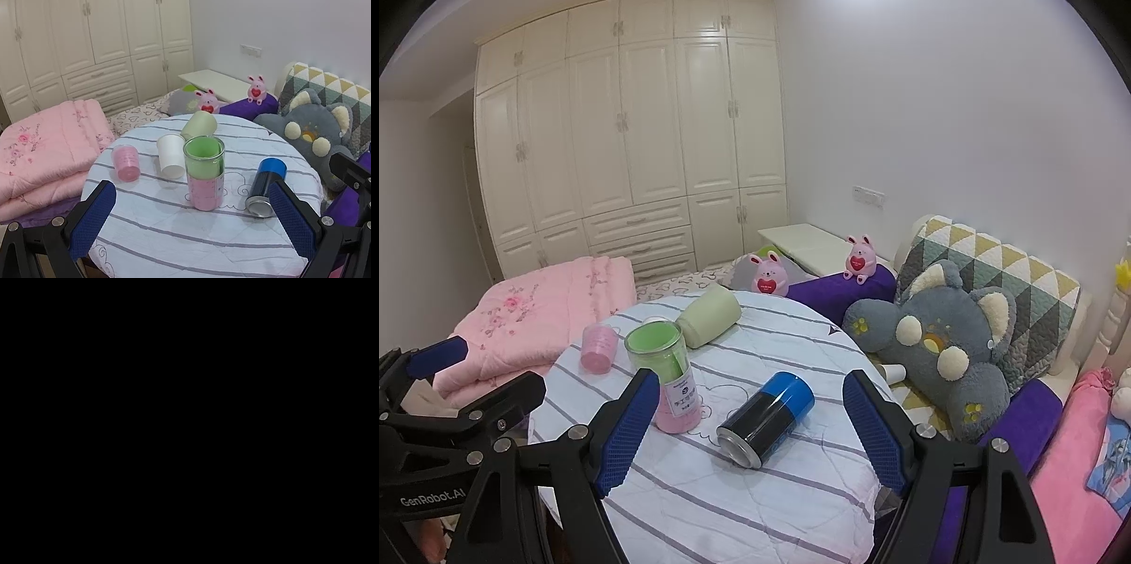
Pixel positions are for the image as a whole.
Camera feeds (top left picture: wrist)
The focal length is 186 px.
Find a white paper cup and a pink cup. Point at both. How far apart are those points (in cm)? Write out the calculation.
White paper cup: pixel (170, 156), depth: about 39.9 cm
Pink cup: pixel (125, 162), depth: about 38.7 cm
Gap in the image plane: about 10.1 cm
Depth gap = 39.9 - 38.7 = 1.2 cm
Total distance = sqrt(gap in the image plane^2 + depth gap^2) = sqrt(10.1^2 + 1.2^2) = 10.2 cm
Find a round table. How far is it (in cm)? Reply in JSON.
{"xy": [165, 255], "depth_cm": 25.2}
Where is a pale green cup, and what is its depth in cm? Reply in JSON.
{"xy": [199, 125], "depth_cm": 47.9}
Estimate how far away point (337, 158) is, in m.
0.111
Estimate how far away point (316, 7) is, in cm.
77.8
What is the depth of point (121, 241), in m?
0.271
